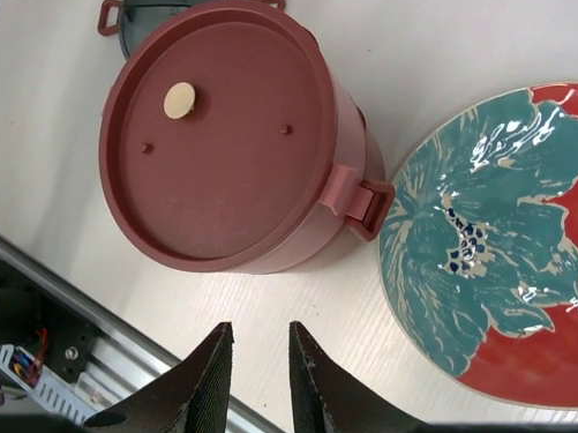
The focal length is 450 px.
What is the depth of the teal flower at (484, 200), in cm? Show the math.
Actual size ~ 17.4 cm
Opposite edges: (476, 349), (491, 100)
Size in the image = sqrt((491 - 476)**2 + (349 - 100)**2) = 249 px
Depth = focal length * actual size / size in the image = 450 * 17.4 / 249 = 31.4 cm
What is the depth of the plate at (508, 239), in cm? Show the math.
Actual size ~ 20.8 cm
Opposite edges: (508, 92), (508, 400)
Size in the image = 400 - 92 = 308 px
Depth = focal length * actual size / size in the image = 450 * 20.8 / 308 = 30.4 cm
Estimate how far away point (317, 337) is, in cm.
38.3
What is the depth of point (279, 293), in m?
0.397
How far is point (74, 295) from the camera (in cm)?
49.5
